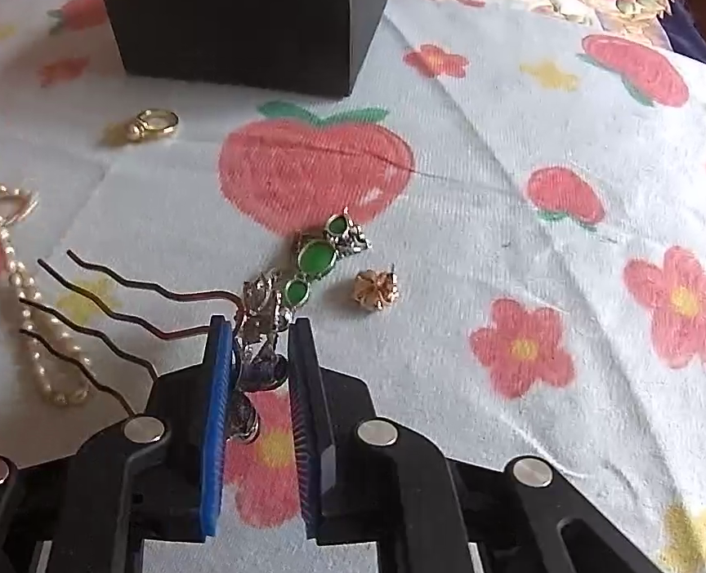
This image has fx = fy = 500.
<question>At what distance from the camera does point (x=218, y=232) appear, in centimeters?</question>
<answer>18 cm.</answer>
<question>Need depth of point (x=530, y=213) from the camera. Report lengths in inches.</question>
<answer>7 in.</answer>
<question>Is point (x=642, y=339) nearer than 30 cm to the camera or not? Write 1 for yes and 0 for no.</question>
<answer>1</answer>
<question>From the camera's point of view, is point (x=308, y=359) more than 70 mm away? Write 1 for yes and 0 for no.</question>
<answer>1</answer>
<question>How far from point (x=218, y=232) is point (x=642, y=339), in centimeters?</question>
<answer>16 cm.</answer>
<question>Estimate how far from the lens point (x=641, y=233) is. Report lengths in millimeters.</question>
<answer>184 mm.</answer>
